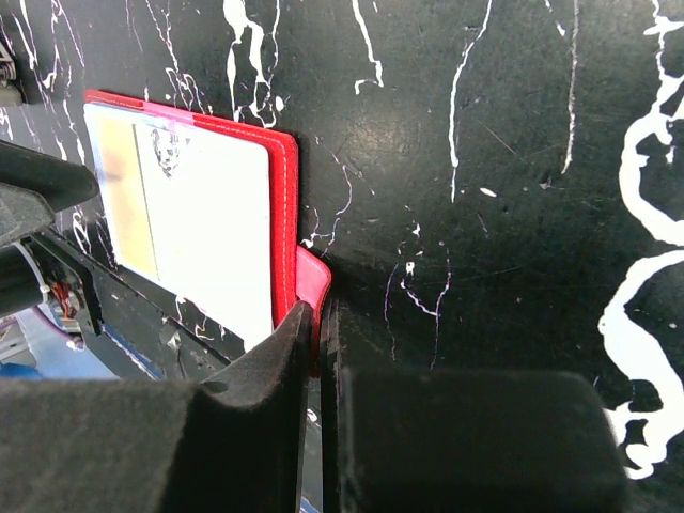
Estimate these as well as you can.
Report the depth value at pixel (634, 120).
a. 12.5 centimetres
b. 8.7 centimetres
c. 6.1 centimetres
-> b
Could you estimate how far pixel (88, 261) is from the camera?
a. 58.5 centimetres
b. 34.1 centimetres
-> b
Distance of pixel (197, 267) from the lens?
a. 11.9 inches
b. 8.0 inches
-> b
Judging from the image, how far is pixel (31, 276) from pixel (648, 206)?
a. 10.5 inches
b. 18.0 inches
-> b
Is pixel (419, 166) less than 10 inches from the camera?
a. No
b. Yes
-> b
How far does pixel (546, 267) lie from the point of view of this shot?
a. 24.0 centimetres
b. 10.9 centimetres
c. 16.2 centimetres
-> b
